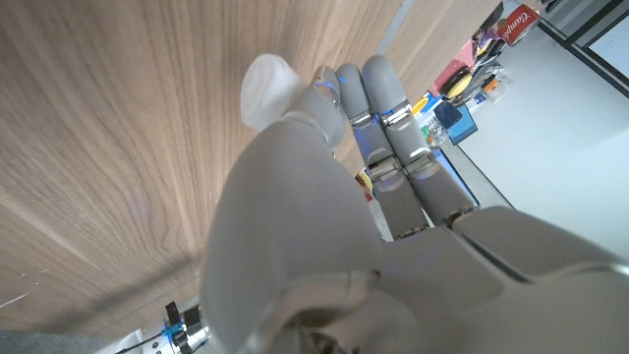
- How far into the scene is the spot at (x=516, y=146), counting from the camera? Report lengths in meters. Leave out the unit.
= 1.716
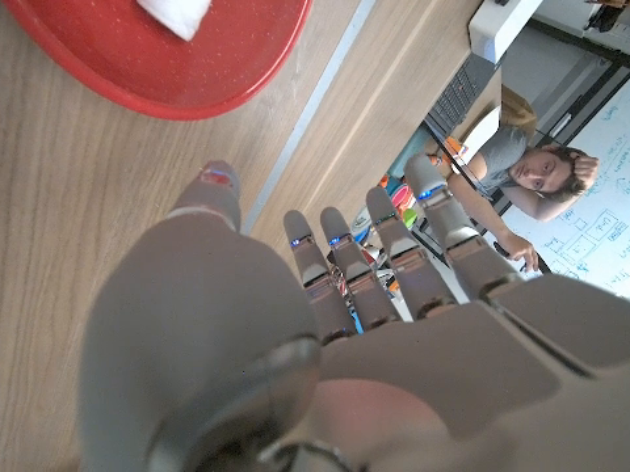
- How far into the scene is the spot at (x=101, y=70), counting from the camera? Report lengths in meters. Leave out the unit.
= 0.151
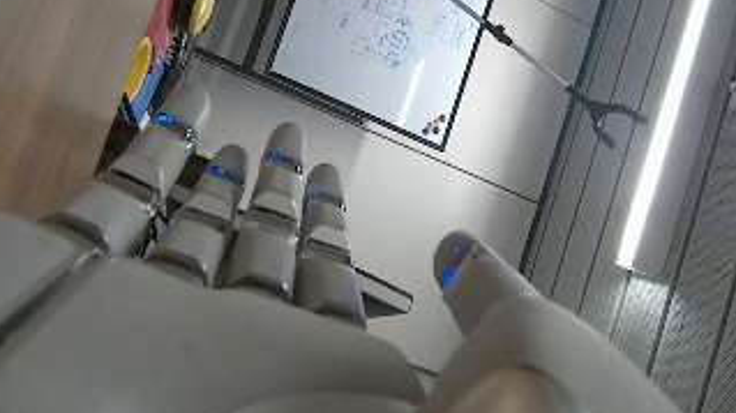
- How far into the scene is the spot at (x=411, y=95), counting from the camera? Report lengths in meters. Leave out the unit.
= 2.081
